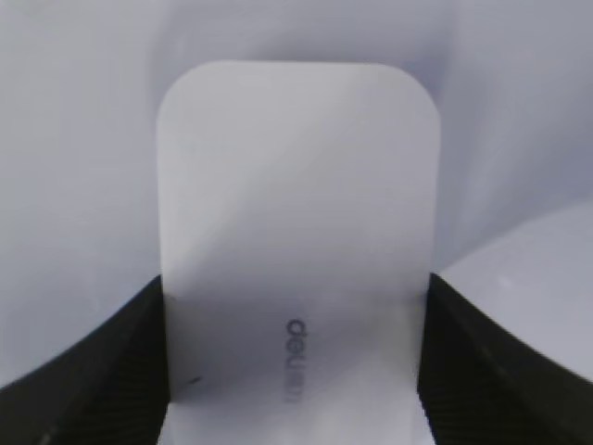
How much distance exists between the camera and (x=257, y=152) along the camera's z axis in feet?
0.308

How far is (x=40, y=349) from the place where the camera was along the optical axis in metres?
0.149

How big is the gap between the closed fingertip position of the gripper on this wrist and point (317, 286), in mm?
20

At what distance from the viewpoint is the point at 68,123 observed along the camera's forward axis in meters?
0.128

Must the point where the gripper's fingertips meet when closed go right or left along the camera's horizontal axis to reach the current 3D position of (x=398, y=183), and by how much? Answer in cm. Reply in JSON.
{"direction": "right", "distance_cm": 2.3}

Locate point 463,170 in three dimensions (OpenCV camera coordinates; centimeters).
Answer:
(4.8, -1.0, 13.3)

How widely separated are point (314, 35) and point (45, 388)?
10.1 centimetres

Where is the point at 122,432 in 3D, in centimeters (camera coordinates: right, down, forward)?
(-3.1, 4.0, 8.1)

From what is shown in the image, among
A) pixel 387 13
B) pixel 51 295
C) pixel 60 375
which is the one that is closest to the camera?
pixel 60 375

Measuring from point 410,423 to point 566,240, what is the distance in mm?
74

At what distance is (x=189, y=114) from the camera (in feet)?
0.302

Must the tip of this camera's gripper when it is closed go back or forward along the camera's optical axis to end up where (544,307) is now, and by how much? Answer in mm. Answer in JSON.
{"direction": "forward", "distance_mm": 25}

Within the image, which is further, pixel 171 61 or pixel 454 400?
pixel 171 61

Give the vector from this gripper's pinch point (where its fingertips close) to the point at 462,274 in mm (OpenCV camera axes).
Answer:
(52, -4, 21)

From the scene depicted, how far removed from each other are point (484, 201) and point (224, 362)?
86mm

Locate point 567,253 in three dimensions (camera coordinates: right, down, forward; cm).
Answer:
(8.3, 1.5, 14.1)

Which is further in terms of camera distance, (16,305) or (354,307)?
(16,305)

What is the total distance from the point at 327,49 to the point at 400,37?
0.79 inches

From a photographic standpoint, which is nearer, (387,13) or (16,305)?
(387,13)

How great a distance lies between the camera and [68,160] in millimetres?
131

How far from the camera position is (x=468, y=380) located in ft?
0.276

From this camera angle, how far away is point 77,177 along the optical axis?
132 millimetres

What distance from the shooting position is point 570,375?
0.073m

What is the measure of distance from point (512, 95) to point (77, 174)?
0.410 ft

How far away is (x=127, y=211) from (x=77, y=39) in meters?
0.049

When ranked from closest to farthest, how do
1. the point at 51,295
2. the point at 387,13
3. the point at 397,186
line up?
the point at 397,186, the point at 387,13, the point at 51,295

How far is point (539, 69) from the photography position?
0.125 metres
